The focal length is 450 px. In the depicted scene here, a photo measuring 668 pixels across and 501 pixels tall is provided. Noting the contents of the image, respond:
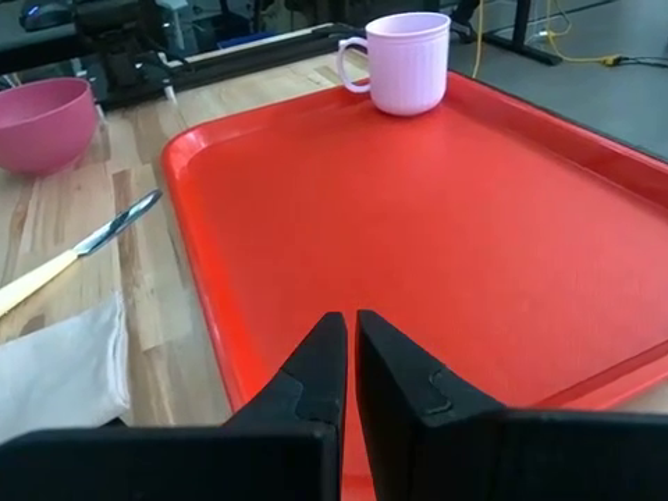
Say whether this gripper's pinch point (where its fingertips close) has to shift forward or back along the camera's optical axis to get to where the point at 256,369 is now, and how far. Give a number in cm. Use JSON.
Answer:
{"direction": "forward", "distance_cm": 15.3}

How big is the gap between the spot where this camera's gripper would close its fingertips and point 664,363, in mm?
196

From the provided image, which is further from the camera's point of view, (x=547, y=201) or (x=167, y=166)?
(x=167, y=166)

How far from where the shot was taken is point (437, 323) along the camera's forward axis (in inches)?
11.10

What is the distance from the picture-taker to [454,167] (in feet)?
1.39

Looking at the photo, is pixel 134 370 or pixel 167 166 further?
pixel 167 166

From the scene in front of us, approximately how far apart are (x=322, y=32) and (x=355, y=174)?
0.48 meters

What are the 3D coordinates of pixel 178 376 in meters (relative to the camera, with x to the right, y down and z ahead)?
(-0.094, 0.076, 0.267)

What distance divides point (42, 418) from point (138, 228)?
0.699 ft

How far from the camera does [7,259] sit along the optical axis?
1.240 feet

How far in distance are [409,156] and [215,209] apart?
195 millimetres

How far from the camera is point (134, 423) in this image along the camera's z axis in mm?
243

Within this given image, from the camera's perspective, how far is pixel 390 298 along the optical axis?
301 mm

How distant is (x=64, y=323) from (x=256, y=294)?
0.424 ft

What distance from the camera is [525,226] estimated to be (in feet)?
1.14

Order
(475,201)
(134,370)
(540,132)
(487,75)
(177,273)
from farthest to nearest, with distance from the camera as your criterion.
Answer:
(487,75) → (540,132) → (475,201) → (177,273) → (134,370)

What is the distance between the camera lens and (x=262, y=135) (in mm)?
518

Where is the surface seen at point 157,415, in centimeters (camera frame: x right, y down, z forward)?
(-9.9, 9.3, 24.6)

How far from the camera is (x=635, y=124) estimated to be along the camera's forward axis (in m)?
2.21

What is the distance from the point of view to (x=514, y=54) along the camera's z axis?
312.4 centimetres

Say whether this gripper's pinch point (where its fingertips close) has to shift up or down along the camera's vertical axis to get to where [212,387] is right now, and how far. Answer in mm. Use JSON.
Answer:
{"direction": "down", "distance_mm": 61}

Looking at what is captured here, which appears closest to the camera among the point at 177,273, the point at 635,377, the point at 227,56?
the point at 635,377

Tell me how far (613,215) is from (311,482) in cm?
37.9

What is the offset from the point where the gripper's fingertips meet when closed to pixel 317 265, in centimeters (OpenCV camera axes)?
(-1.5, -0.8, 22.4)

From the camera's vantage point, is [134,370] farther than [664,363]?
Yes

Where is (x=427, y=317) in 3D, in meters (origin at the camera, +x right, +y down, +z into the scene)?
(0.058, 0.042, 0.286)

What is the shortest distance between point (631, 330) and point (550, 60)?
315.4cm
